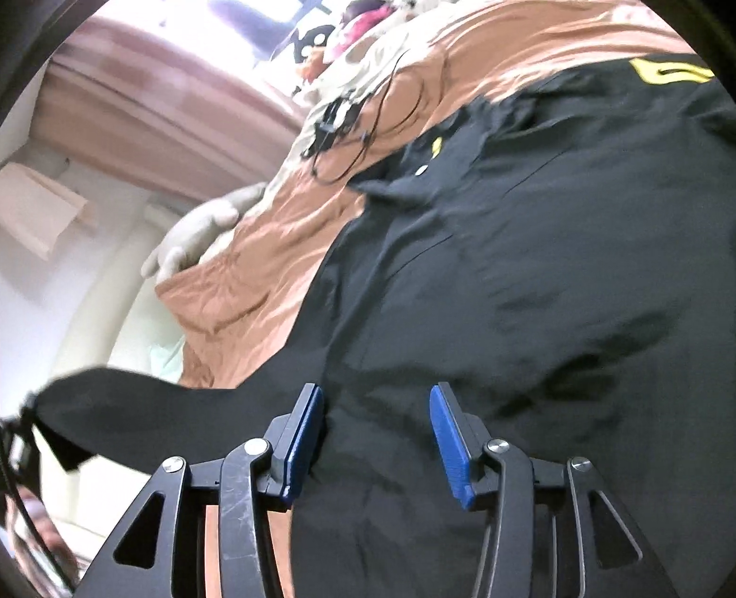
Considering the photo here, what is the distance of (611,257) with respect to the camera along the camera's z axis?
0.130m

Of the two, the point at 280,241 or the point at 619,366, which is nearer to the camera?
the point at 619,366

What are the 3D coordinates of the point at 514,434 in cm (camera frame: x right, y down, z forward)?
(8.4, 7.7, 14.0)

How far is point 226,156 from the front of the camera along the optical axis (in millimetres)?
1212

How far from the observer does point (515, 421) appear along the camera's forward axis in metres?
0.144

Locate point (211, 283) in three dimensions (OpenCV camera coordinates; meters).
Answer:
(-0.467, -0.052, 0.786)

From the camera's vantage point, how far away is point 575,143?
185 millimetres

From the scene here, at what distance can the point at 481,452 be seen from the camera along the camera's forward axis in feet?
0.225

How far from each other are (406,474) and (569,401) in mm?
120

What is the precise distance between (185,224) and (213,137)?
0.555 metres

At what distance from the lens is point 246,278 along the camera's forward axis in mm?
683

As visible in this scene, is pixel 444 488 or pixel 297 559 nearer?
pixel 444 488

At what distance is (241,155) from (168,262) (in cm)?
70.8

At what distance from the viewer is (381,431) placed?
0.695 ft

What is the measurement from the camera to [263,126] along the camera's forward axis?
114.5cm

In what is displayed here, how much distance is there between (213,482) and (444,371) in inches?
6.54

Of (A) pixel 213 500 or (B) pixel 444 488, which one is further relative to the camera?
(B) pixel 444 488

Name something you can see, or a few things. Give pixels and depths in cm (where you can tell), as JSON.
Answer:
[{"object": "large black garment", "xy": [535, 284], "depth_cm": 16.8}, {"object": "dark band", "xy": [134, 407]}, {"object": "rust-orange cover", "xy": [286, 255], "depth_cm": 60.8}]
